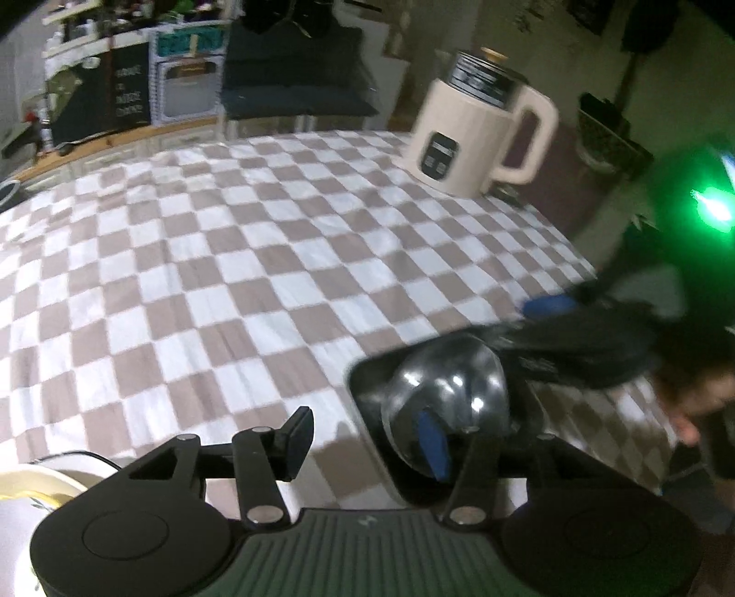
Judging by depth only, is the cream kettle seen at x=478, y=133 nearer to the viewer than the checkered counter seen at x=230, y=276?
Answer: Nope.
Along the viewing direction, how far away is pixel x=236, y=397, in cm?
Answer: Close to 23 cm.
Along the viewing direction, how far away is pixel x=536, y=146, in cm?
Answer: I'd estimate 39 cm.
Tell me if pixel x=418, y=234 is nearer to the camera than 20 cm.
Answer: Nope.
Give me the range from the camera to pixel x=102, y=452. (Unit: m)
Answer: It's roughly 0.17 m from the lens.
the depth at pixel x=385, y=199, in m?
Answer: About 0.42 m.
